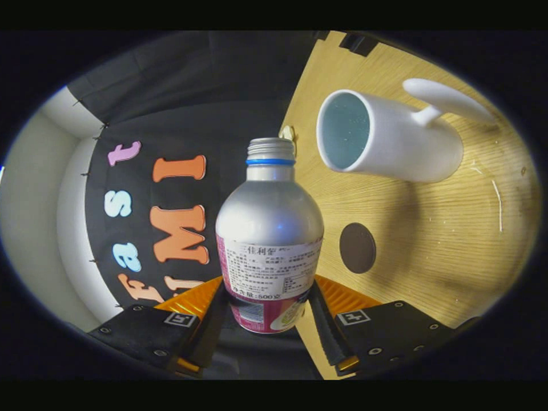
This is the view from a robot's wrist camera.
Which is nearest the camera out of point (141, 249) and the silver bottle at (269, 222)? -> the silver bottle at (269, 222)
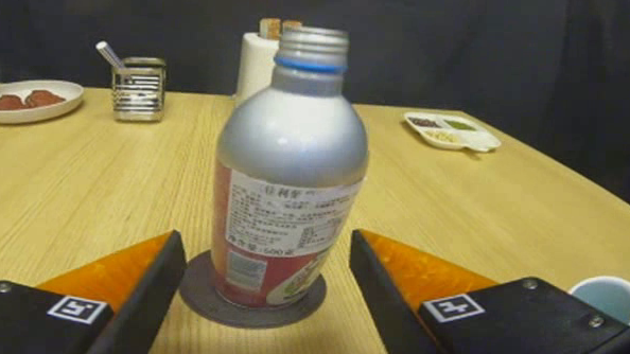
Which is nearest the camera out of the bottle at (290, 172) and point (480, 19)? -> the bottle at (290, 172)
